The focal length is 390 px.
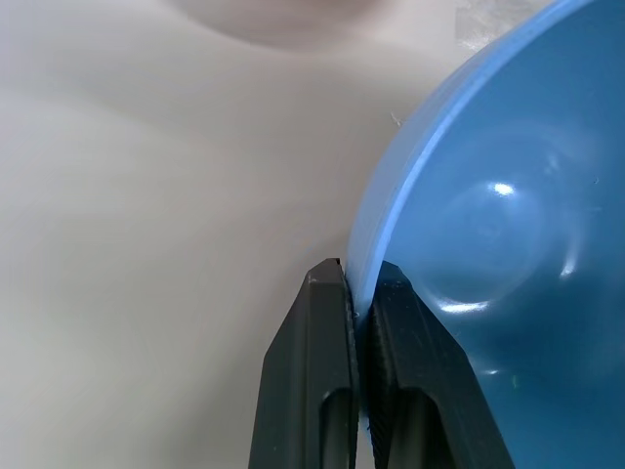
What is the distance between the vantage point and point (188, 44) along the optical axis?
17.4 centimetres

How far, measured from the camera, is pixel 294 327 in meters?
0.068

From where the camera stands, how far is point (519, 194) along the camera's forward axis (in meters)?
0.131

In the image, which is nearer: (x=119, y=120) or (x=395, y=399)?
(x=395, y=399)

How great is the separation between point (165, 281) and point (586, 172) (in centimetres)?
15.1

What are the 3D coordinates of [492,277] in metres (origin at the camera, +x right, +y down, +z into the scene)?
(0.065, 0.015, 0.138)

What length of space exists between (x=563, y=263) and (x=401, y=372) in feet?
0.365

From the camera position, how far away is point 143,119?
0.516ft

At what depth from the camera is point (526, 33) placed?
6.2cm

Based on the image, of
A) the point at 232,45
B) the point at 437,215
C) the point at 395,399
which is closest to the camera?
the point at 395,399

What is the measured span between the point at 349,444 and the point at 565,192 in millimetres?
119

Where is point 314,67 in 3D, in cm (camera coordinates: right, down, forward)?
(0.1, -8.0, 18.3)

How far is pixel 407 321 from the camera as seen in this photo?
68 millimetres

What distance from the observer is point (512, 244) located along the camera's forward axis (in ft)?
0.443

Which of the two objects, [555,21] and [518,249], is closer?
[555,21]

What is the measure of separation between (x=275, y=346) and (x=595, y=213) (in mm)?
129

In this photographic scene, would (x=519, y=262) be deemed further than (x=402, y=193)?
Yes

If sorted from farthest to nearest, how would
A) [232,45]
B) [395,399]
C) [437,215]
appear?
1. [232,45]
2. [437,215]
3. [395,399]

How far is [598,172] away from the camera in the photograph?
0.128 m

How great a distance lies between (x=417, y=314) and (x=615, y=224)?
0.110m

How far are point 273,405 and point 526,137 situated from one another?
113 mm

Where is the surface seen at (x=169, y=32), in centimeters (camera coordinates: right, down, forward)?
(-6.5, -9.3, 17.4)

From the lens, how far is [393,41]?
7.85 inches
